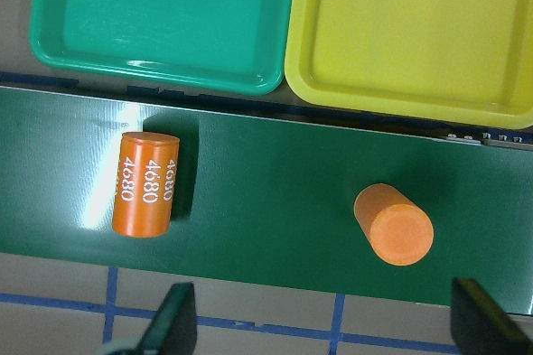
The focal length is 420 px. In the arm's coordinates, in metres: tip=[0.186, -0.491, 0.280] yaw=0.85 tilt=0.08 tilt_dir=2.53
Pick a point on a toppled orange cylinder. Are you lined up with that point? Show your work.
Toppled orange cylinder: at (398, 228)
Where the gripper would land: (305, 200)
Error right in the image ≈ 0.065 m
Error up in the image ≈ -0.011 m
Image right, in the arm's axes = (cos(yaw), sin(yaw)) = (cos(0.85), sin(0.85)) = (0.660, 0.751)
Image up, in the arm's axes = (-sin(yaw), cos(yaw)) = (-0.751, 0.660)
Move = error right · image right + error up · image up = 0.065 · (0.660, 0.751) + (-0.011) · (-0.751, 0.660) = (0.051, 0.042) m
Goal = tip + move = (0.186, -0.491) + (0.051, 0.042) = (0.237, -0.449) m
Length of the move = √(0.051² + 0.042²) = 0.066 m
Lined up (within 0.02 m)? 0.066 ≥ 0.02, so no
